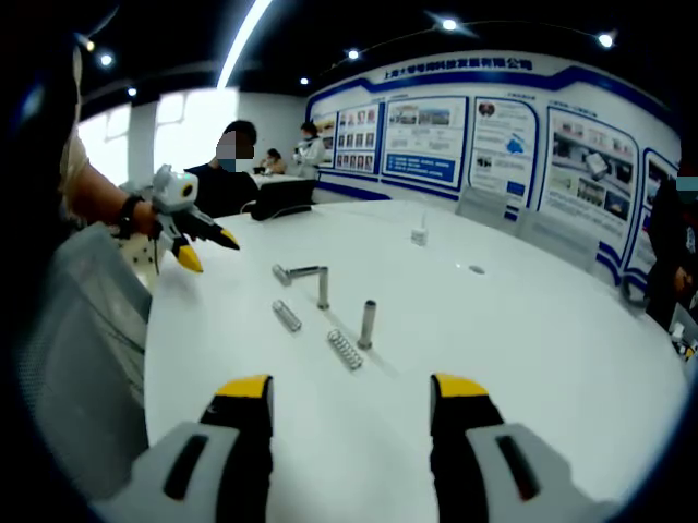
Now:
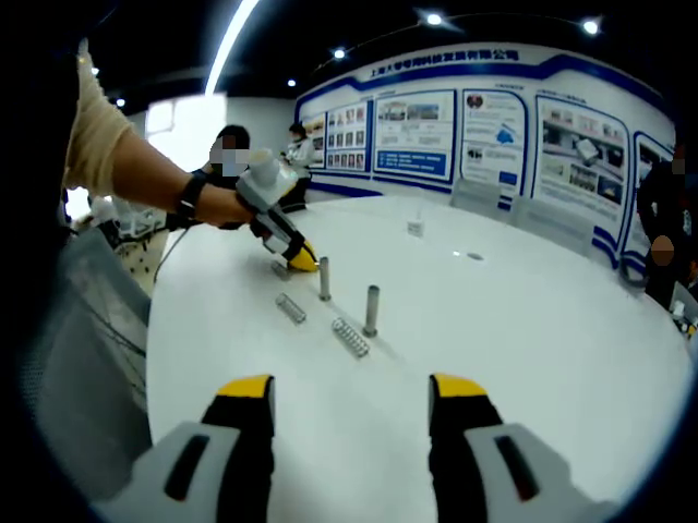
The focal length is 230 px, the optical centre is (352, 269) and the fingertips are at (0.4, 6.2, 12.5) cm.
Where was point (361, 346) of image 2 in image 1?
[354, 359]
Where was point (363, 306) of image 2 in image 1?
[359, 320]
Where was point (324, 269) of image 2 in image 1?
[323, 278]
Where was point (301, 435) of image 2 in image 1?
[297, 438]
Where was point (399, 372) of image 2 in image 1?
[394, 383]
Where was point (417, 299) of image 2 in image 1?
[415, 312]
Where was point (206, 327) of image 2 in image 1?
[205, 329]
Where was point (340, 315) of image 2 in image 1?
[337, 326]
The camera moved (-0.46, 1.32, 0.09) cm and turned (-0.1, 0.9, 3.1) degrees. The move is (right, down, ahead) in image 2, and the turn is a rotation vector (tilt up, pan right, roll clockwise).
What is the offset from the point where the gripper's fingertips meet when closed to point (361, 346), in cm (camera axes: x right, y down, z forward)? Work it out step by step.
Match in image 1: (354, 359)
Lens distortion: too large to triangulate
Depth by eye: about 21.7 cm
Right of the camera: about 0.9 cm
Down from the camera: about 7.6 cm
Offset = (right, down, depth) - fingertips = (0.9, 7.6, 21.7) - (0.4, 6.2, 12.5) = (0.5, 1.4, 9.2) cm
Would the fingertips close on that exact spot? no
